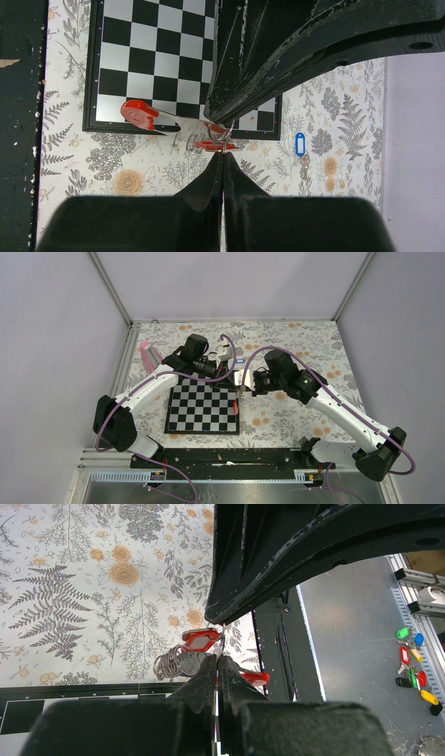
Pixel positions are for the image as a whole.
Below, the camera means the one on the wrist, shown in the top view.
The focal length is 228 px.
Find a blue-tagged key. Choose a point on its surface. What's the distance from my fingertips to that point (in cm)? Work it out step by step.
Where the fingertips would meet: pixel (223, 156), depth ≈ 14.9 cm
Blue-tagged key: pixel (299, 144), depth ≈ 46.3 cm
Forward = object depth - fingertip depth = 46.3 - 14.9 = 31.4 cm
Right of the fingertips ≈ 15.3 cm
Down from the fingertips ≈ 1.3 cm
Distance = √(forward² + right² + down²) = √(31.4² + 15.3² + 1.3²) = 35.0 cm
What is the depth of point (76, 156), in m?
0.31
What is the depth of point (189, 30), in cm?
35.2
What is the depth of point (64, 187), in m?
0.30
